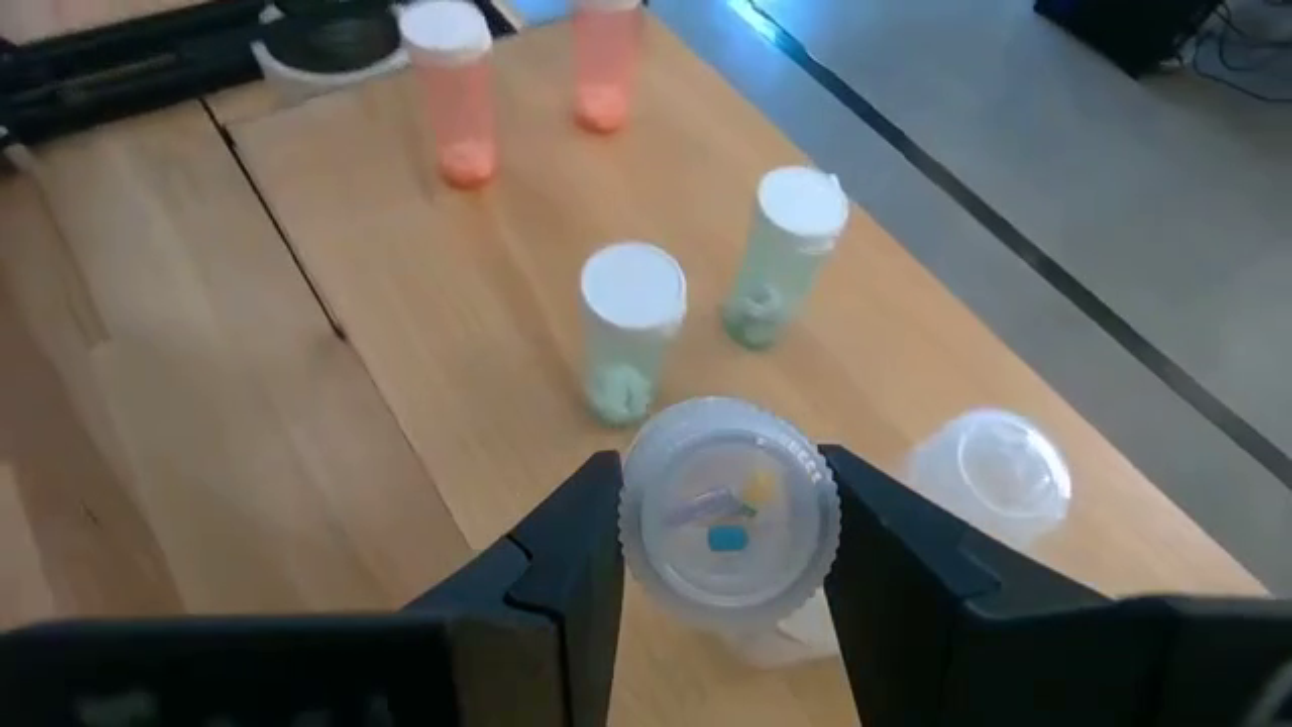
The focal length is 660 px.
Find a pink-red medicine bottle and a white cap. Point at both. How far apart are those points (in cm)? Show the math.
Pink-red medicine bottle: at (465, 89), depth ~ 21.5 cm
White cap: at (447, 37), depth ~ 20.3 cm
Gap across the image ~ 1.2 cm
Depth gap = 21.5 - 20.3 = 1.2 cm
Distance = sqrt(gap across the image**2 + depth gap**2) = sqrt(1.2**2 + 1.2**2) = 1.7 cm
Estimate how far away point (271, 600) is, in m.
0.302
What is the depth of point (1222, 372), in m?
1.548
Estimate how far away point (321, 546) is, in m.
0.316
